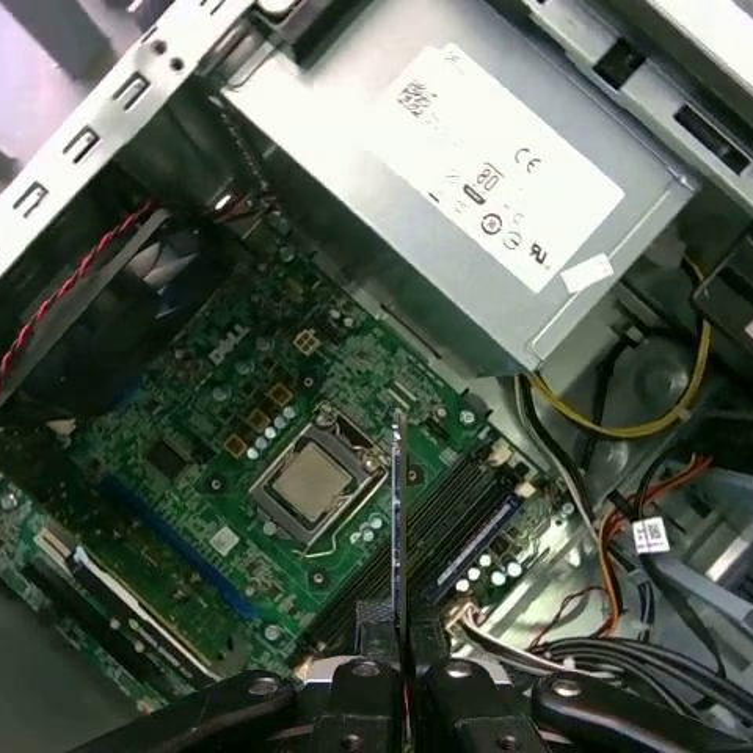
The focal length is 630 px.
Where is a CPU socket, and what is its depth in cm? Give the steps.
Pixel: (330, 469)
Edges: (279, 527), (362, 433)
Span in the image = sqrt((362 - 279)^2 + (527 - 433)^2) = 125 px
True span: about 6.7 cm
Distance = focal length * true span / span in the image = 630 * 6.7 / 125 = 33.8 cm
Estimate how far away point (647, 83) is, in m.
0.18
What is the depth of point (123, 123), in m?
0.18
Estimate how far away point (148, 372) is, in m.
0.34
